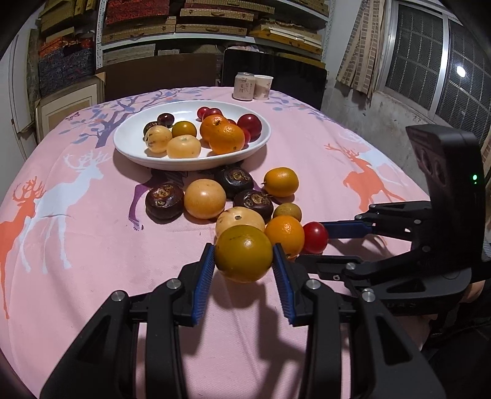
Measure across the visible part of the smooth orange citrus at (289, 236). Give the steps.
Physical span ≈ 3.6 cm
Edge pixels: (270, 220), (302, 247)
Span in the image = sqrt((302 - 270)^2 + (247 - 220)^2) = 42 px
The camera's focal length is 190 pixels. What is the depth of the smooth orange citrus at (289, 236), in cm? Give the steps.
Depth = focal length * physical span / span in the image = 190 * 3.6 / 42 = 16.3 cm
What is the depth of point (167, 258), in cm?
14.7
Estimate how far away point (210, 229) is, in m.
0.177
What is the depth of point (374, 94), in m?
1.077
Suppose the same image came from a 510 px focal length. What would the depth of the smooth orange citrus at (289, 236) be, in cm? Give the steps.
Depth = focal length * physical span / span in the image = 510 * 3.6 / 42 = 43.7 cm
